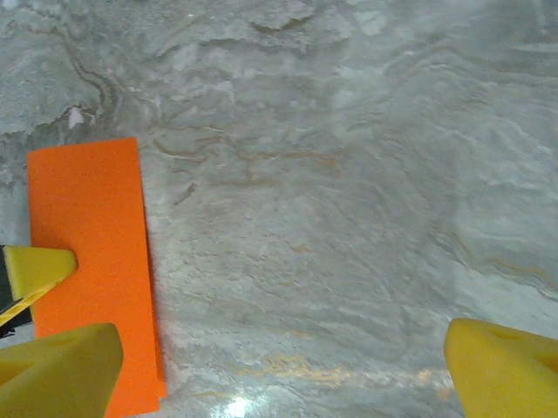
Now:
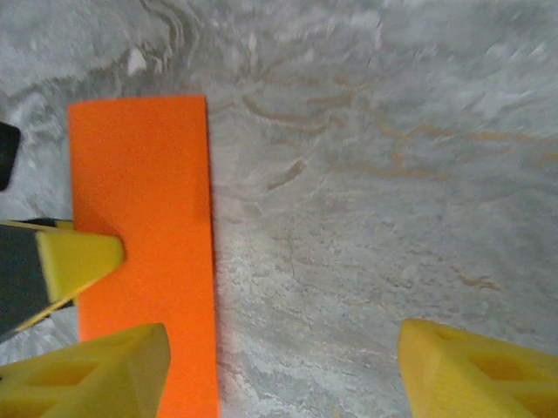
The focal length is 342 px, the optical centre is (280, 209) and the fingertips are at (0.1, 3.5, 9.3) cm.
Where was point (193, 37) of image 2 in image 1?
[118, 98]
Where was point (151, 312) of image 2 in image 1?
[100, 308]
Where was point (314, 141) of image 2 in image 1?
[201, 168]
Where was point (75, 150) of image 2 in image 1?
[31, 187]
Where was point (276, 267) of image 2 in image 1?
[184, 262]
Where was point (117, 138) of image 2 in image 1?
[66, 176]
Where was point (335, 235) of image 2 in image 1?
[218, 232]
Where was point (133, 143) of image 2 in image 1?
[80, 178]
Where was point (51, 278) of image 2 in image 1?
[15, 281]
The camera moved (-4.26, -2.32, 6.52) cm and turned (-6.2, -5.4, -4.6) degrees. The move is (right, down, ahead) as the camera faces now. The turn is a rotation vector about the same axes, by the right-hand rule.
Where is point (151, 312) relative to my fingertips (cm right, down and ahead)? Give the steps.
Same point in image 1: (100, 308)
Lens distortion: small
Without the rotation = (100, 308) rotated by (6.2, 5.4, 4.6) degrees = (137, 253)
Disparity in y = 253 - 312 = -59 px
Pixels from centre = 253 - 209 = 44 px
Depth = (focal length × move down - pixels from centre × move ahead) / disparity = (342 × (-2.32) - 44 × 6.52) / (-59) = (-793.44 - 286.88) / (-59) = -1080.32 / (-59) = 18.3 cm
Right of the camera = (x - centre x) × depth / focal length = (151 - 280) × 18.3 / 342 = -6.9 cm
Down from the camera = (y - centre y) × depth / focal length = (312 - 209) × 18.3 / 342 = 5.5 cm
Offset = (right, down, depth) - fingertips = (-6.9, 5.5, 18.3) - (0.1, 3.5, 9.3) = (-7.0, 2.0, 9.0) cm
Between the fingers? no
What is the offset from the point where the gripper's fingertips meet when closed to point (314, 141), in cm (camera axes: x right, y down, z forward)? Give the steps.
Same point in image 1: (201, 168)
Lens distortion: small
Without the rotation = (201, 168) rotated by (6.2, 5.4, 4.6) degrees = (238, 126)
Disparity in x = 238 - 314 = -76 px
Pixels from centre = 238 - 280 = -42 px
Depth = (focal length × move right - pixels from centre × move ahead) / disparity = (342 × (-4.26) - (-42) × 6.52) / (-76) = (-1456.92 - (-273.84)) / (-76) = -1183.08 / (-76) = 15.6 cm
Right of the camera = (x - centre x) × depth / focal length = (314 - 280) × 15.6 / 342 = 1.6 cm
Down from the camera = (y - centre y) × depth / focal length = (141 - 209) × 15.6 / 342 = -3.1 cm
Offset = (right, down, depth) - fingertips = (1.6, -3.1, 15.6) - (0.1, 3.5, 9.3) = (1.5, -6.6, 6.3) cm
Between the fingers? no
